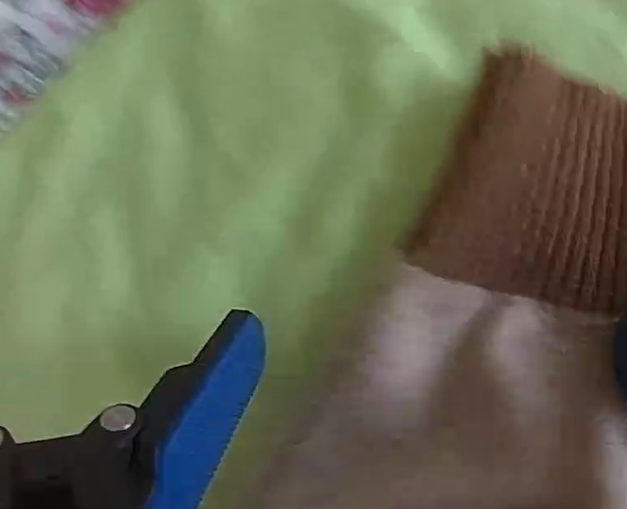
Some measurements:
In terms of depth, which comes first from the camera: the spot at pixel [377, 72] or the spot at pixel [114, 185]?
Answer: The spot at pixel [377, 72].
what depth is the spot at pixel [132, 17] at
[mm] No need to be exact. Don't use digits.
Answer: Two hundred fifty-two millimetres.
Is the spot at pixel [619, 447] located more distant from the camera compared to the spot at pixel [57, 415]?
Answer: No.
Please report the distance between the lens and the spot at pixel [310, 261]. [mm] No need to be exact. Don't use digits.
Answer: One hundred sixty-six millimetres.
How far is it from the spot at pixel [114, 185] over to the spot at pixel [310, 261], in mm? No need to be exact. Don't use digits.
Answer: One hundred five millimetres.
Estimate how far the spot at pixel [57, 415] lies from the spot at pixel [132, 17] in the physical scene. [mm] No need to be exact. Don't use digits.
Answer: Two hundred six millimetres.
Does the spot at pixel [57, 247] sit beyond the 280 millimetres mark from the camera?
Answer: No.
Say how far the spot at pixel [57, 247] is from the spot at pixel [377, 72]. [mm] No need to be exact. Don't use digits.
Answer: One hundred sixty-six millimetres.
